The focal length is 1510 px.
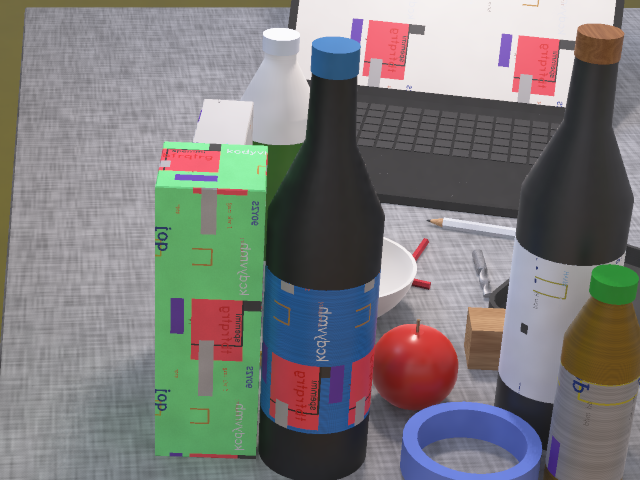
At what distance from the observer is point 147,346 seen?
116.8cm

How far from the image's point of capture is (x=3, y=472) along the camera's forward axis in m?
1.016

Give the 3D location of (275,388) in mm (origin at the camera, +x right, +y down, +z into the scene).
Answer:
(-30, 99, 1003)

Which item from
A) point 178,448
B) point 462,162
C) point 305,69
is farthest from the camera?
point 305,69

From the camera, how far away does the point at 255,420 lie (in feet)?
3.374

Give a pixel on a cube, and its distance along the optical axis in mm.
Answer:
(484, 337), 1149 mm

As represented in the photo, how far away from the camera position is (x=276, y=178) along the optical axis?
1.233 m

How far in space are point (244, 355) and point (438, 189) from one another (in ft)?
1.515

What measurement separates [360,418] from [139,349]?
0.734 feet

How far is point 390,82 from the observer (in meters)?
1.616

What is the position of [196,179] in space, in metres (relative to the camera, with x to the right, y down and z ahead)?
(-0.079, -0.038, 0.957)

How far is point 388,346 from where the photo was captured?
1086mm

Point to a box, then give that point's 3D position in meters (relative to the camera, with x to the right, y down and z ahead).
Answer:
(208, 298), at (-0.073, 0.038, 0.983)

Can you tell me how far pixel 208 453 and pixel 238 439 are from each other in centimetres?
2.4

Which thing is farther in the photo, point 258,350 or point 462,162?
point 462,162

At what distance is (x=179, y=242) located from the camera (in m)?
0.964

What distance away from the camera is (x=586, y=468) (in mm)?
1001

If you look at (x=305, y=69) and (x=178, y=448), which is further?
(x=305, y=69)

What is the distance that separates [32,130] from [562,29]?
565 mm
